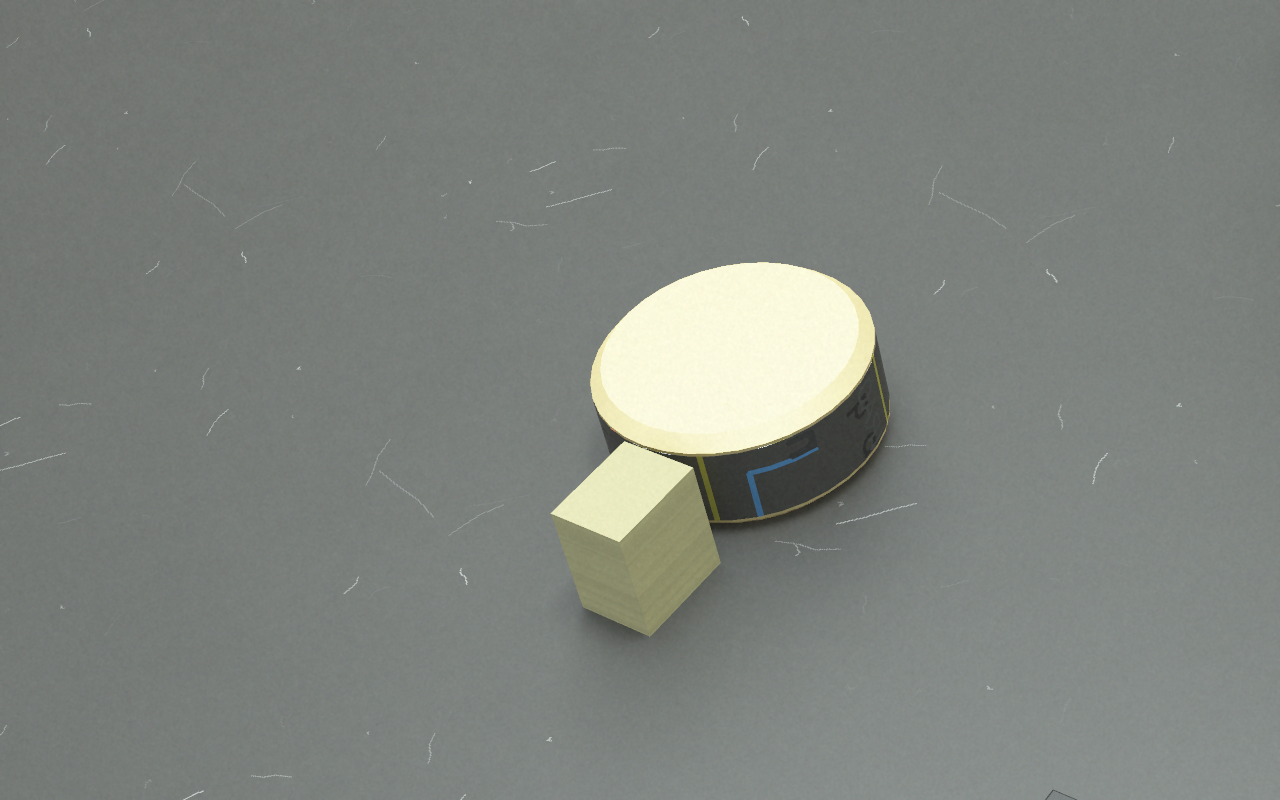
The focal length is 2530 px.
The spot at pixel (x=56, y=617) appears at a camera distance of 0.770 m.
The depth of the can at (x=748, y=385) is 0.722 m.
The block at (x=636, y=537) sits 0.687 m from the camera.
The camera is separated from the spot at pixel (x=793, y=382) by 0.718 m.
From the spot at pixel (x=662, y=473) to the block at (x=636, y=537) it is 0.022 m.
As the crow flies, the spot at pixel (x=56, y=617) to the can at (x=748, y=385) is 0.225 m.
